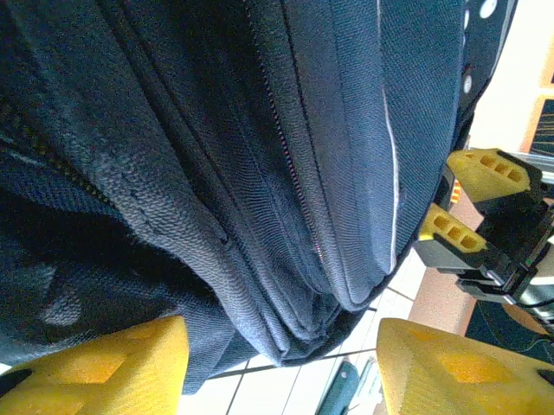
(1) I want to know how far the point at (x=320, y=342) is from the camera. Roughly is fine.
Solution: 17 centimetres
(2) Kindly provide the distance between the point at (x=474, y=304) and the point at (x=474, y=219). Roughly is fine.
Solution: 19 centimetres
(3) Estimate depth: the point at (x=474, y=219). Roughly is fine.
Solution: 78 centimetres
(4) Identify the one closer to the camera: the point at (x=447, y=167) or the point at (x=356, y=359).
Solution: the point at (x=447, y=167)
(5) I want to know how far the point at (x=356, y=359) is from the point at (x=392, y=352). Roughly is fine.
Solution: 44 centimetres
